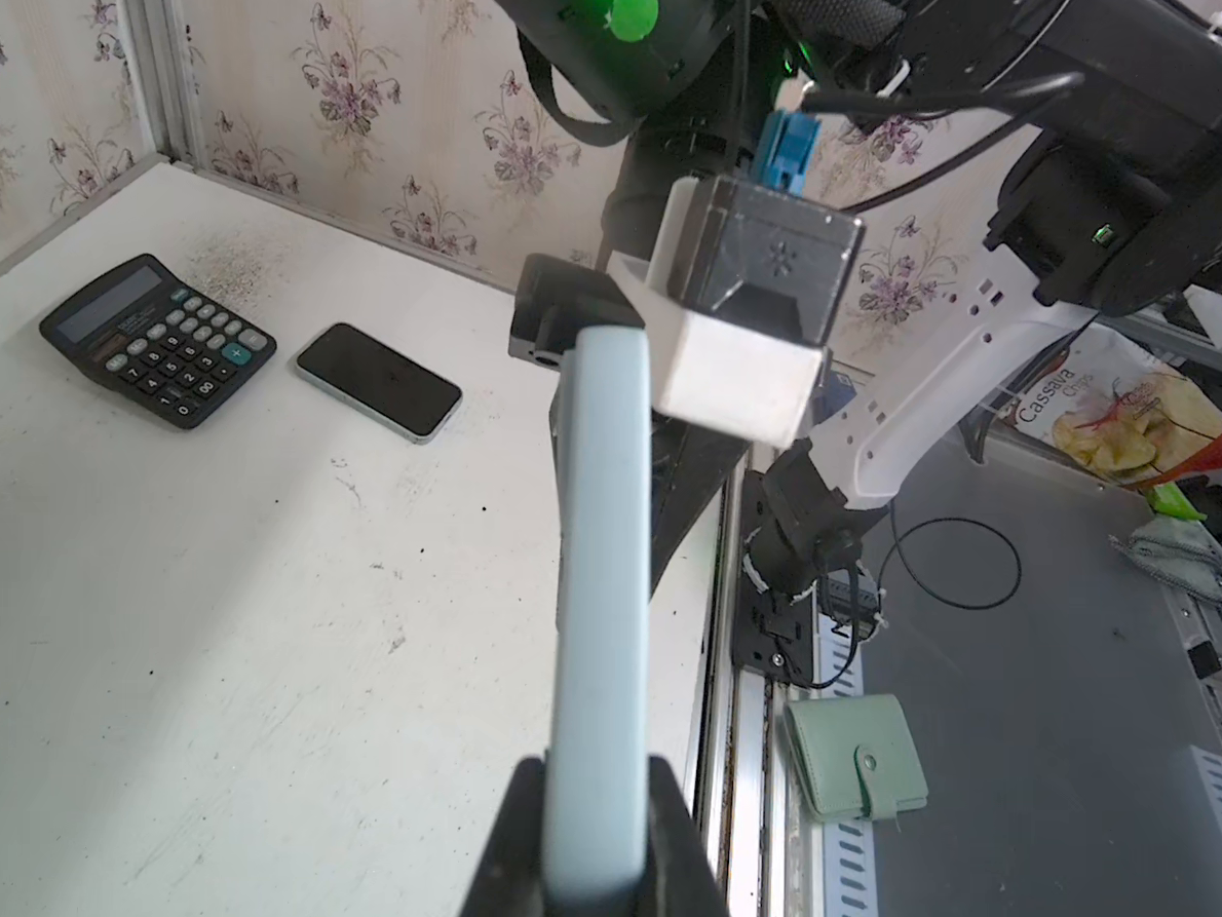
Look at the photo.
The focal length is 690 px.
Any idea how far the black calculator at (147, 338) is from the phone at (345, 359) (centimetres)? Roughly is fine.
about 16 centimetres

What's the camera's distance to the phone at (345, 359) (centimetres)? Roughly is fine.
about 66 centimetres

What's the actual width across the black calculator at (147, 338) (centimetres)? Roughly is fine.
about 15 centimetres

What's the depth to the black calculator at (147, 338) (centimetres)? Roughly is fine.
about 61 centimetres

